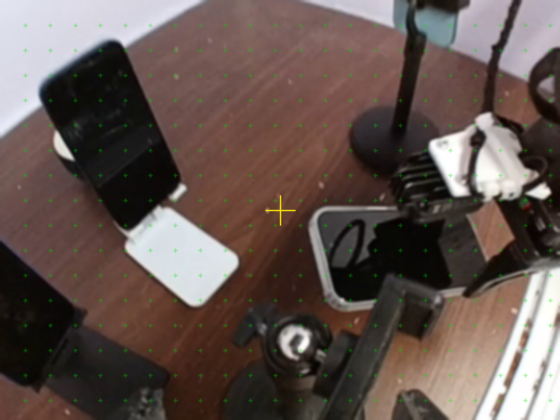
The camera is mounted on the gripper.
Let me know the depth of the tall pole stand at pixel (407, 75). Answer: 0.407 m
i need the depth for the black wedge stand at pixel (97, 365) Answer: 0.328 m
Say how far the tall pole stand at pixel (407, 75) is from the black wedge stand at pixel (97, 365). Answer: 0.416 m
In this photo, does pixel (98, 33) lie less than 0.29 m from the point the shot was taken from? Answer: no
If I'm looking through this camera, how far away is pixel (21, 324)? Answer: 0.227 m
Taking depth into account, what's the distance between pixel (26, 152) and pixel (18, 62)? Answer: 0.157 m
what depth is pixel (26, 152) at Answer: 0.511 m
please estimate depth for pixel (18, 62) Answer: 0.532 m
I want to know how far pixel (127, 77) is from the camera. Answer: 0.276 m
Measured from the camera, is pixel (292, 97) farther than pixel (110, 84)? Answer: yes
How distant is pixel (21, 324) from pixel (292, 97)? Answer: 0.437 m
